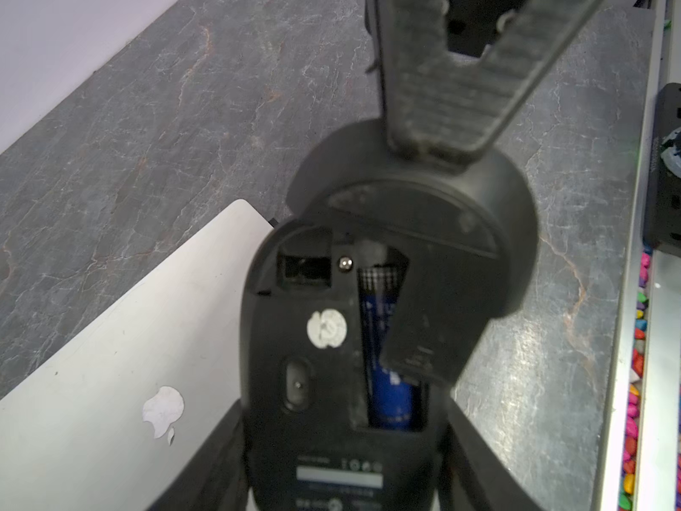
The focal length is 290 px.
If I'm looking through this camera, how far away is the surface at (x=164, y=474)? 206 mm
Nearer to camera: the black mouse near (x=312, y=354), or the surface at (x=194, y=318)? The black mouse near (x=312, y=354)
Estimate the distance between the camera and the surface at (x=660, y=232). 243 mm
